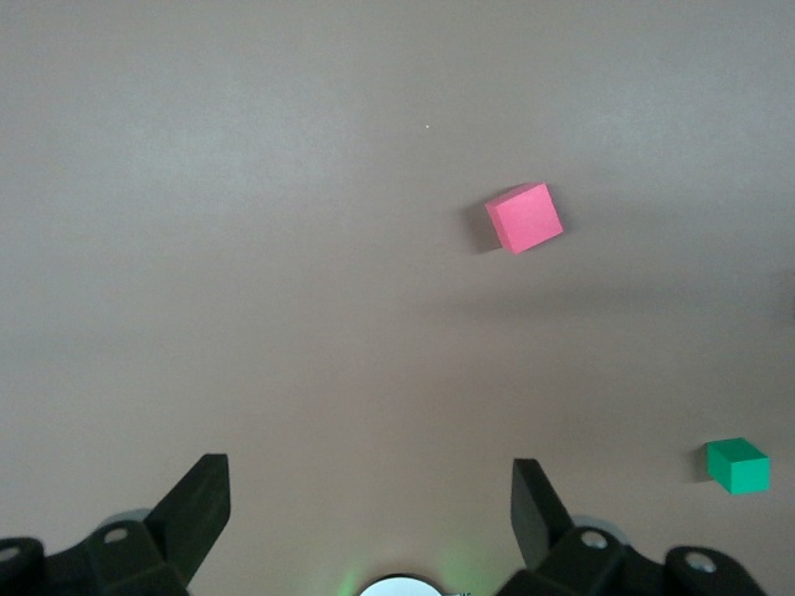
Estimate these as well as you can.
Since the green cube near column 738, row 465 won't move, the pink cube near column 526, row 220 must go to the right in the image to meet it.
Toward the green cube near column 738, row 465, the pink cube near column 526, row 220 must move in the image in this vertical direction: down.
